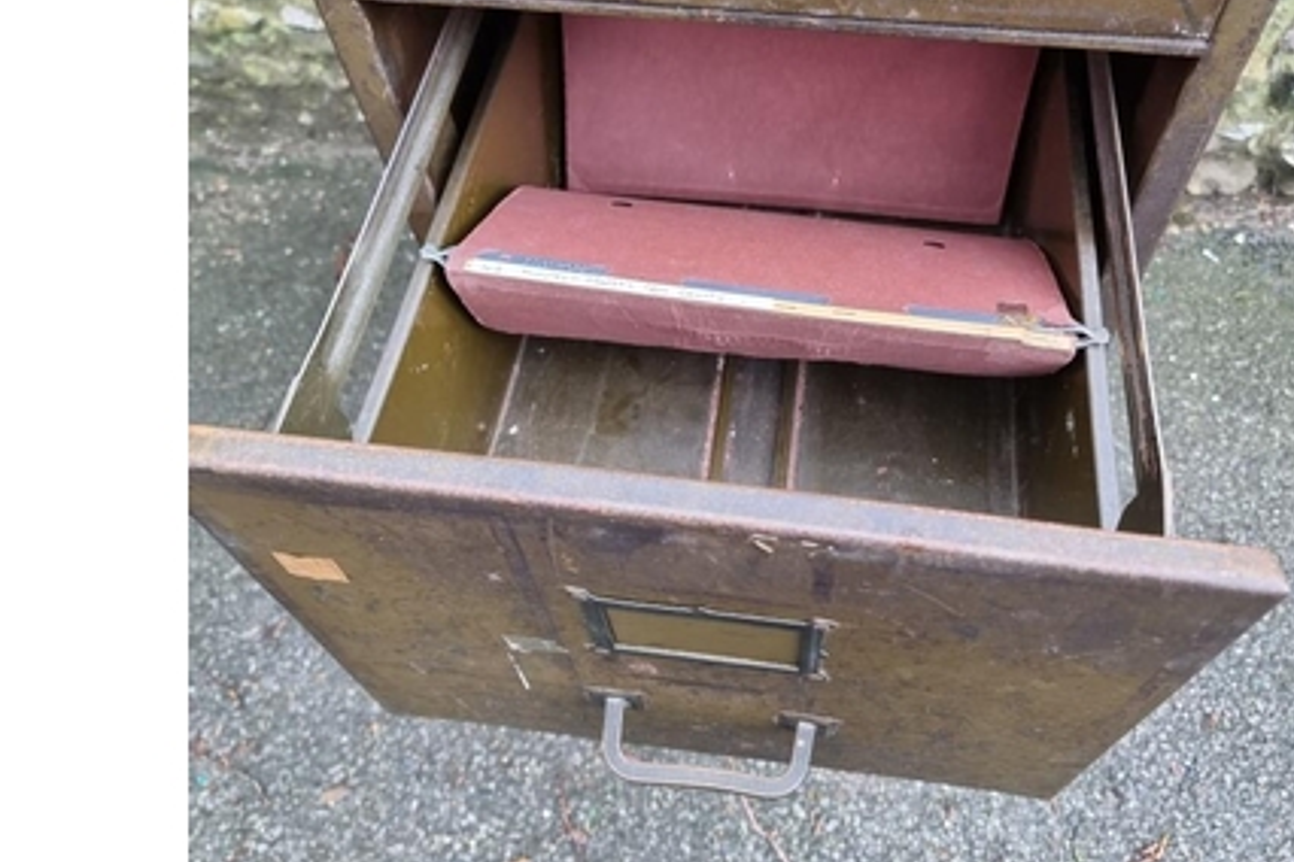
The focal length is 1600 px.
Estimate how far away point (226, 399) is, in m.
1.23
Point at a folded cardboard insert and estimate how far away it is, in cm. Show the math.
Location: (766, 283)
Endpoints: (445, 253), (1101, 338)
Size in pixels = sqrt((1101 - 445)**2 + (338 - 253)**2) = 661 px
True size ~ 36.4 cm
Distance from the camera = focal length * true size / size in pixels = 1600 * 36.4 / 661 = 88.1 cm
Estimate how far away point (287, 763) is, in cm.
105.3
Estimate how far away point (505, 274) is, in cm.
86.1
